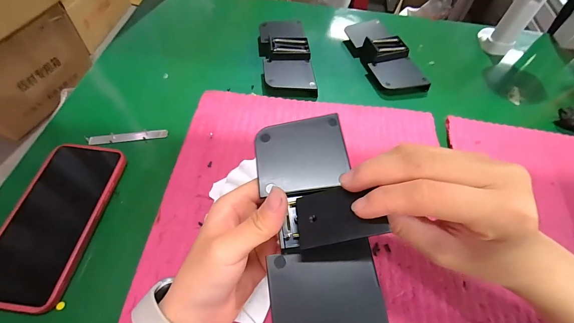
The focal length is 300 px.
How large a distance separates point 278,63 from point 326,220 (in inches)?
11.66

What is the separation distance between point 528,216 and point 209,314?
0.193 meters

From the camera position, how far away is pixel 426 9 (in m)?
1.535

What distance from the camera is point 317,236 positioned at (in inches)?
7.39

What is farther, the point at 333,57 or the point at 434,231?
the point at 333,57

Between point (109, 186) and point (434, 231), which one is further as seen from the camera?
point (109, 186)

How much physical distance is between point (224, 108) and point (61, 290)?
0.251 metres

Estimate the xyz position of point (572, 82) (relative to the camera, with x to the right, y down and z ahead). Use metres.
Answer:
(0.489, -0.136, 0.506)

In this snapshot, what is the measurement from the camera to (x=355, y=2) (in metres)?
1.535

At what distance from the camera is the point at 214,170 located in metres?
0.332

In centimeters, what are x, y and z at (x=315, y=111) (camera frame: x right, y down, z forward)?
(3.8, -6.6, 39.3)

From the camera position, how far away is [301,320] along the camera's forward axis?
0.185 meters

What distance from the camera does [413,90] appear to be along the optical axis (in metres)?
0.431

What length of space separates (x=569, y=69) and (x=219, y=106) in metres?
0.600

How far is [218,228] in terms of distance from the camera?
0.672 ft

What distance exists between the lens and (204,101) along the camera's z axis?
1.280 ft

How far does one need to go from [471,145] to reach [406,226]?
10.53 inches

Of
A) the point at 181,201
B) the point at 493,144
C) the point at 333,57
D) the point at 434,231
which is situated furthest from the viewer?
the point at 333,57

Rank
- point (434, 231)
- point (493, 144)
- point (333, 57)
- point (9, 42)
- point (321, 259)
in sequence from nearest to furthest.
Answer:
1. point (434, 231)
2. point (321, 259)
3. point (493, 144)
4. point (333, 57)
5. point (9, 42)

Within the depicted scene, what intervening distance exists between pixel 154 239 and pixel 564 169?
47.3 centimetres

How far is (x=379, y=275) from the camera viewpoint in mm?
281

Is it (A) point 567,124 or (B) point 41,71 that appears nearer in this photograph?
(A) point 567,124

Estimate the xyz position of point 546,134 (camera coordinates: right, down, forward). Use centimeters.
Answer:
(34.1, -3.5, 38.8)
